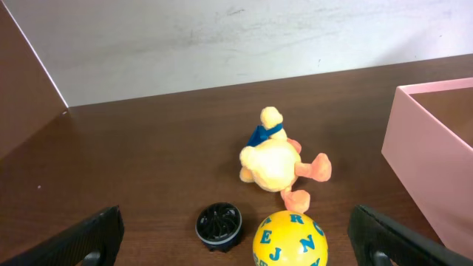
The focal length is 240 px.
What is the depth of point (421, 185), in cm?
25.5
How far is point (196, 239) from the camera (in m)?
0.277
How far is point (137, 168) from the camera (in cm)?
40.3
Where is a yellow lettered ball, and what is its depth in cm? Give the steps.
Position in the image: (290, 241)
Edges: (254, 238), (325, 238)
Size in the image = 325 - 254 = 71 px
Physical size ~ 6.4 cm
Distance from the camera = focal length * physical size / size in the image = 240 * 6.4 / 71 = 21.6 cm
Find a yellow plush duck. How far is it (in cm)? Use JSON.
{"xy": [273, 167], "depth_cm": 28.5}
